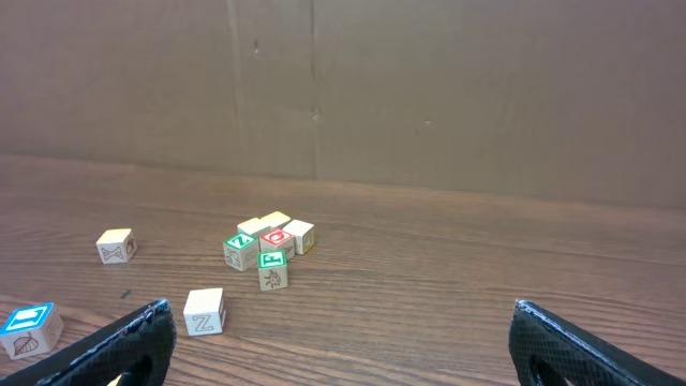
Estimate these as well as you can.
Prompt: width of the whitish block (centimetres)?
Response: 3.4 centimeters

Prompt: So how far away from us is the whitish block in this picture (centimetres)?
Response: 31.2 centimeters

